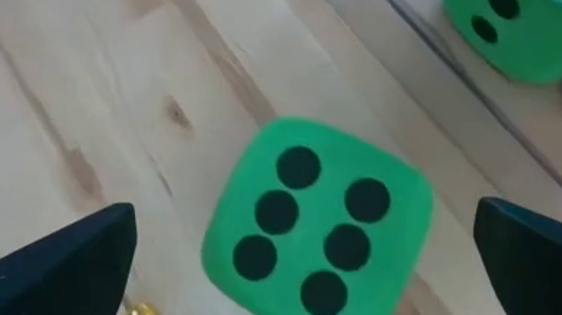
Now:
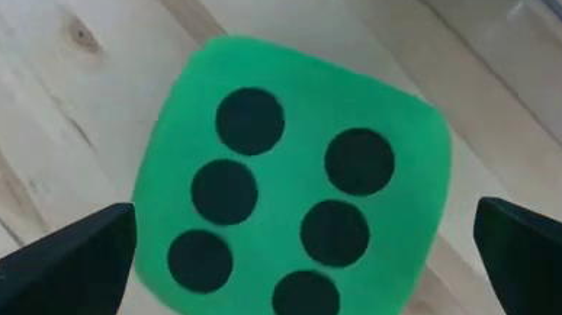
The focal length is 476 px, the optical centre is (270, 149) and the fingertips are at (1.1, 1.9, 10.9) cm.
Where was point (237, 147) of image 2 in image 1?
[288, 183]
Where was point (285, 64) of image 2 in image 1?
[323, 135]
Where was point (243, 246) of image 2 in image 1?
[285, 249]
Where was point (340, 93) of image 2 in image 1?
[359, 155]
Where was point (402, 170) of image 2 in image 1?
[396, 209]
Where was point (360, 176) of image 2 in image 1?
[367, 210]
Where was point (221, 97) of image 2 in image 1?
[281, 150]
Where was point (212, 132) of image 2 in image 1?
[273, 171]
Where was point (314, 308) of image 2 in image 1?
[329, 299]
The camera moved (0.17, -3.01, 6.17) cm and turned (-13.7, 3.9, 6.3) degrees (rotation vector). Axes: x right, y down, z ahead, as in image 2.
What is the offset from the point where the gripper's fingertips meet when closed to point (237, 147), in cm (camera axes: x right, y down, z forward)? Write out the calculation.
In image 1: (288, 183)
Lens distortion: small
Corrected for the turn = (288, 183) rotated by (13.7, -3.9, -6.3) degrees = (253, 68)
Parallax in y = 68 - 147 = -79 px
Pixels from centre = 68 - 149 = -81 px
Depth = (focal length * move down - pixels from centre * move ahead) / parallax = (476 * (-3.01) - (-81) * 6.17) / (-79) = (-1432.76 - (-499.77)) / (-79) = -932.99 / (-79) = 11.8 cm
Right of the camera = (x - centre x) * depth / focal length = (237 - 270) * 11.8 / 476 = -0.8 cm
Down from the camera = (y - centre y) * depth / focal length = (147 - 149) * 11.8 / 476 = 0.0 cm
Offset = (right, down, depth) - fingertips = (-0.8, 0.0, 11.8) - (1.1, 1.9, 10.9) = (-1.9, -1.9, 0.9) cm
Would closing now pinch that exact spot? maybe
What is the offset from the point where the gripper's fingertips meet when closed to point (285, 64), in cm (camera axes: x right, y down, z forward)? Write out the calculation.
In image 1: (323, 135)
Lens distortion: small
Corrected for the turn = (323, 135) rotated by (13.7, -3.9, -6.3) degrees = (283, 14)
Parallax in y = 14 - 64 = -50 px
Pixels from centre = 14 - 149 = -135 px
Depth = (focal length * move down - pixels from centre * move ahead) / parallax = (476 * (-3.01) - (-135) * 6.17) / (-50) = (-1432.76 - (-832.95)) / (-50) = -599.81 / (-50) = 12.0 cm
Right of the camera = (x - centre x) * depth / focal length = (285 - 270) * 12.0 / 476 = 0.4 cm
Down from the camera = (y - centre y) * depth / focal length = (64 - 149) * 12.0 / 476 = -2.1 cm
Offset = (right, down, depth) - fingertips = (0.4, -2.1, 12.0) - (1.1, 1.9, 10.9) = (-0.7, -4.0, 1.1) cm
Would closing now pinch that exact spot? no
